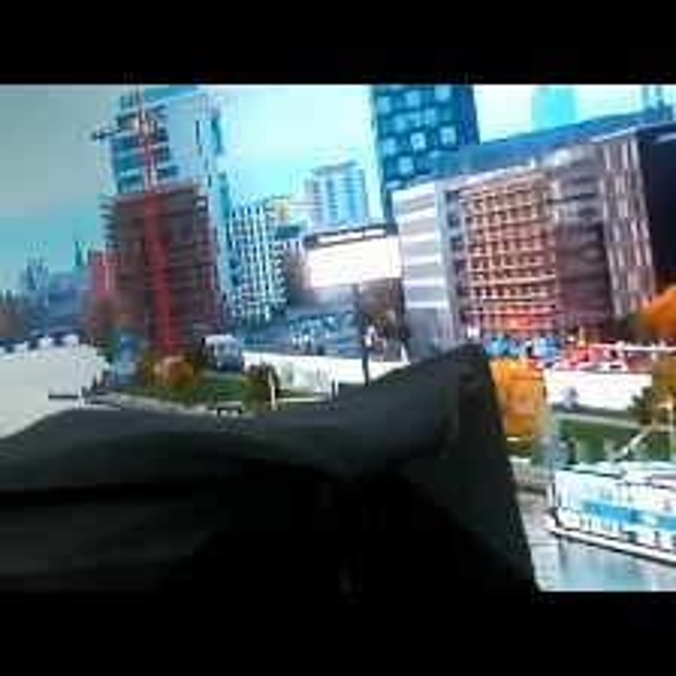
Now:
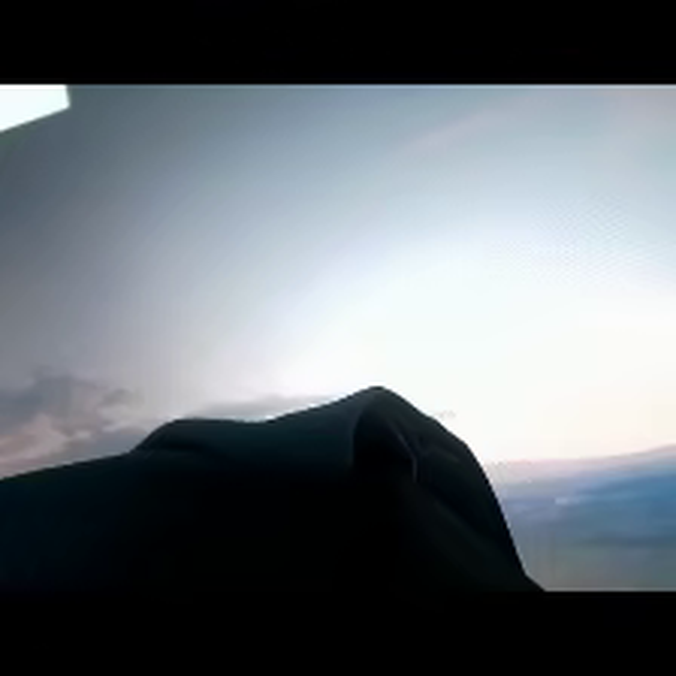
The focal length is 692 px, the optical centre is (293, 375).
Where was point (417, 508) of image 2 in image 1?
on the gripper
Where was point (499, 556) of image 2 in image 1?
on the gripper
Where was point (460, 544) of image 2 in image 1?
on the gripper
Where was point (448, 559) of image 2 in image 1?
on the gripper
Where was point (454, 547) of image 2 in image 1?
on the gripper
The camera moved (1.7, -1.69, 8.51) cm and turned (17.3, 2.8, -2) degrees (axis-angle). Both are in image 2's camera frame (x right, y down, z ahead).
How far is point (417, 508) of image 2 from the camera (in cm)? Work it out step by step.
Match in image 1: it moves with the camera, so can't triangulate
Depth ~ 12.3 cm
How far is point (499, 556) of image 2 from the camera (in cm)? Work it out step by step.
Match in image 1: it moves with the camera, so can't triangulate
Depth ~ 10.7 cm
